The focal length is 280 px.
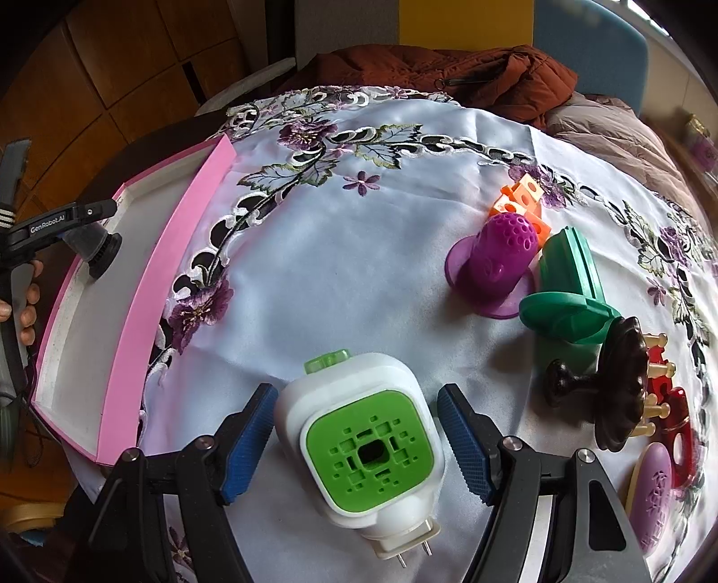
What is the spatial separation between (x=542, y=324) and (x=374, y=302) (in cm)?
8.9

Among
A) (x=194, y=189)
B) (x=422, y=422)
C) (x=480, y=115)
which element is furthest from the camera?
(x=480, y=115)

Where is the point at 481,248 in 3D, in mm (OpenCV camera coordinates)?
(62, -33, 125)

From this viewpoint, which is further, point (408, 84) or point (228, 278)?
point (408, 84)

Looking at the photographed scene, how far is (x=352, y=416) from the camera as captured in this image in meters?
0.075

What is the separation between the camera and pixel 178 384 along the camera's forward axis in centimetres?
13.1

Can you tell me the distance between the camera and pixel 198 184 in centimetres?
17.8

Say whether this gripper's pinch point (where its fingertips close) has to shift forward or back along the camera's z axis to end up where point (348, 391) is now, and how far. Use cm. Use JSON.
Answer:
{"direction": "back", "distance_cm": 5.0}

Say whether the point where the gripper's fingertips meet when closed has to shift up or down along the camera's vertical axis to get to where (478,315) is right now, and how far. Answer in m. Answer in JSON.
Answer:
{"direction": "up", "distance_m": 0.036}

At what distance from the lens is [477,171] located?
0.605 feet

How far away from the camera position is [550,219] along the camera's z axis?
0.159 metres

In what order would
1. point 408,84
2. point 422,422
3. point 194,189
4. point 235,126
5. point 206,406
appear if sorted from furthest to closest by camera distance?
point 408,84, point 235,126, point 194,189, point 206,406, point 422,422

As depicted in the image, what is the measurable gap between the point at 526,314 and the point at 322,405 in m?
0.101

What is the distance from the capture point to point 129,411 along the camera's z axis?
0.113 meters

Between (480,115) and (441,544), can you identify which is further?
(480,115)

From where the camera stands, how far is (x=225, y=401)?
123 mm

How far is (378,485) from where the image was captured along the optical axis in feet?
0.244

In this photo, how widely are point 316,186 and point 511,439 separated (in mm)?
187

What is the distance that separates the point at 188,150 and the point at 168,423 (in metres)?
0.269

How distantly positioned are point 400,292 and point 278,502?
0.397 feet

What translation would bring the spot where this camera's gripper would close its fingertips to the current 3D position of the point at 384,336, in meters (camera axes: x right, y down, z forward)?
(0.012, -0.026, 0.004)

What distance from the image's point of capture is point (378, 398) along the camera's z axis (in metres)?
0.078

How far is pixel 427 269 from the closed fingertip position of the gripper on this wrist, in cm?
7.5

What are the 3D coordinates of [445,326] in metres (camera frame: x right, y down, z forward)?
(0.044, 0.006, 0.133)

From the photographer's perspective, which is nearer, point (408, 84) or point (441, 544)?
point (441, 544)

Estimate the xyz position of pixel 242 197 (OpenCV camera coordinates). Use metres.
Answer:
(-0.095, -0.096, 0.199)
